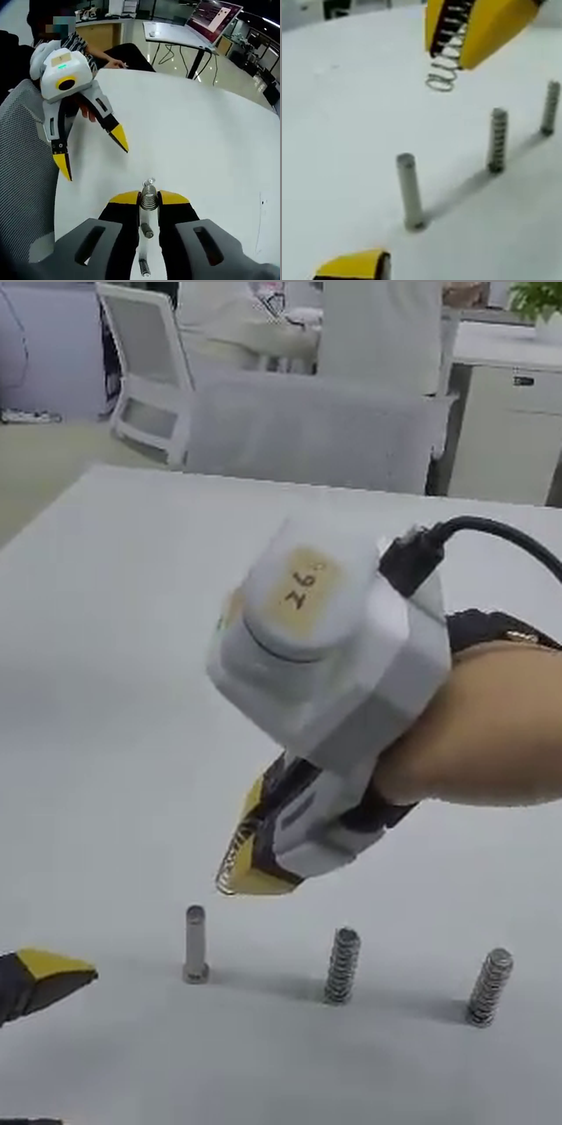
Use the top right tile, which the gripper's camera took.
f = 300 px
Estimate depth: the bare pin seen at (x=409, y=192). Give it in millimetres. No need to be exact.
=> About 191mm.
Estimate depth: point (x=489, y=262). Give it in millimetres. No need to be exact.
=> About 178mm.
Estimate depth: point (x=397, y=132). Give it in millimetres. No need to be exact.
=> About 327mm.
Estimate depth: point (x=540, y=122). Give it in millimetres. No need to be exact.
=> About 321mm.
Estimate depth: point (x=467, y=276). Give it in millimetres. No need to be exact.
=> About 171mm.
Estimate depth: point (x=494, y=182). Give it in millimetres. No need to be exact.
=> About 243mm.
How far off is point (x=467, y=175) from whoever took this picture? Give it in millimetres. No need to be exact.
=> About 256mm.
How far away from the viewer does point (x=506, y=213) sit? Give it in millimetres. No need to be exact.
=> About 213mm.
